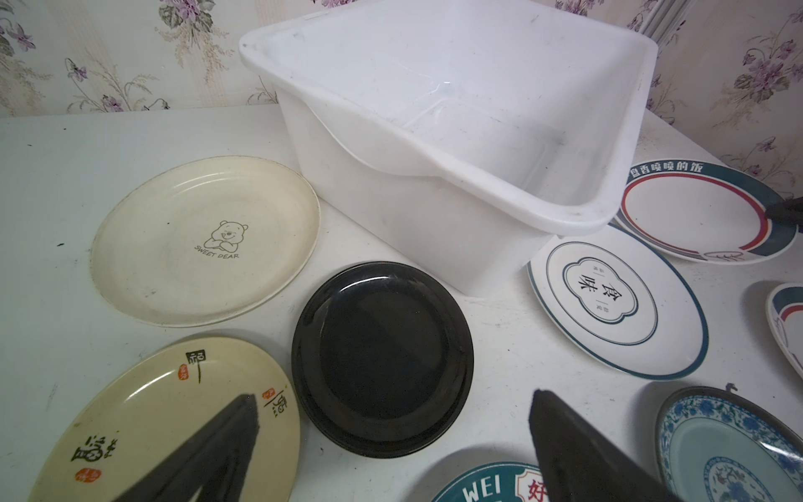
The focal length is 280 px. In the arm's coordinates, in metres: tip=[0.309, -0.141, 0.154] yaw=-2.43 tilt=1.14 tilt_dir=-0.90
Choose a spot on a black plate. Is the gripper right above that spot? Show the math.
Black plate: at (382, 347)
Where the gripper would land: (379, 452)
Gap right in the image ≈ 0.001 m
Gap up in the image ≈ 0.072 m
Image right, in the arm's axes = (cos(yaw), sin(yaw)) = (cos(-2.43), sin(-2.43)) = (-0.757, -0.653)
Image up, in the arm's axes = (-sin(yaw), cos(yaw)) = (0.653, -0.757)
Move = gap right · image right + gap up · image up = 0.001 · (-0.757, -0.653) + 0.072 · (0.653, -0.757) = (0.046, -0.055) m
New position = tip + move = (0.309, -0.141) + (0.046, -0.055) = (0.355, -0.196) m
Length of the move = √(0.046² + (-0.055)²) = 0.072 m
Lined up (within 0.02 m)? 0.072 ≥ 0.02, so no
